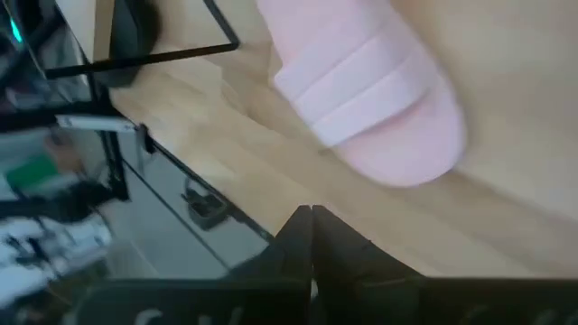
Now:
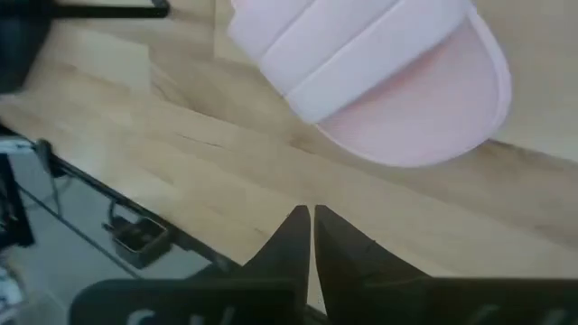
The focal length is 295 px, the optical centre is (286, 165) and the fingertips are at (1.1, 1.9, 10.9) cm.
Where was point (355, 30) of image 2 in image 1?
[359, 89]
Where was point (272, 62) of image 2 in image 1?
[303, 104]
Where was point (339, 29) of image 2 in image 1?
[348, 87]
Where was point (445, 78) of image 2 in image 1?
[423, 125]
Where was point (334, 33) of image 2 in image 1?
[345, 90]
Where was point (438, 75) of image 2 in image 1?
[418, 122]
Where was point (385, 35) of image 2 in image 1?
[377, 95]
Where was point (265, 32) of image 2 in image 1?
[298, 85]
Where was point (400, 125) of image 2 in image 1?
[390, 154]
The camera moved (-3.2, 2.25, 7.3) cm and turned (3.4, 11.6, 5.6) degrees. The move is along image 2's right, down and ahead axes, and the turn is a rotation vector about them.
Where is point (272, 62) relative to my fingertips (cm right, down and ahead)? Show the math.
Same point in image 1: (303, 104)
Lens distortion: small
With the camera's turn undone = (303, 104) rotated by (-3.4, -11.6, -5.6) degrees = (238, 123)
Disparity in y = 123 - 62 = 61 px
Pixels from centre = 123 - 165 = -42 px
Depth = (focal length × move down - pixels from centre × move ahead) / disparity = (295 × 2.25 - (-42) × 7.3) / 61 = (663.75 - (-306.6)) / 61 = 970.35 / 61 = 15.9 cm
Right of the camera = (x - centre x) × depth / focal length = (272 - 286) × 15.9 / 295 = -0.8 cm
Down from the camera = (y - centre y) × depth / focal length = (62 - 165) × 15.9 / 295 = -5.6 cm
From the fingertips = (right, down, depth) - fingertips = (-0.8, -5.6, 15.9) - (1.1, 1.9, 10.9) = (-1.9, -7.5, 5.0) cm
Between the fingers? no
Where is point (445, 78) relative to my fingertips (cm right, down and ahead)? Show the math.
Same point in image 1: (423, 125)
Lens distortion: small
With the camera's turn undone = (423, 125) rotated by (-3.4, -11.6, -5.6) degrees = (352, 135)
Disparity in x = 352 - 445 = -93 px
Pixels from centre = 352 - 286 = 66 px
Depth = (focal length × move right - pixels from centre × move ahead) / disparity = (295 × (-3.2) - 66 × 7.3) / (-93) = (-944 - 481.8) / (-93) = -1425.8 / (-93) = 15.3 cm
Right of the camera = (x - centre x) × depth / focal length = (445 - 286) × 15.3 / 295 = 8.2 cm
Down from the camera = (y - centre y) × depth / focal length = (78 - 165) × 15.3 / 295 = -4.5 cm
From the fingertips = (right, down, depth) - fingertips = (8.2, -4.5, 15.3) - (1.1, 1.9, 10.9) = (7.1, -6.4, 4.4) cm
Between the fingers? no
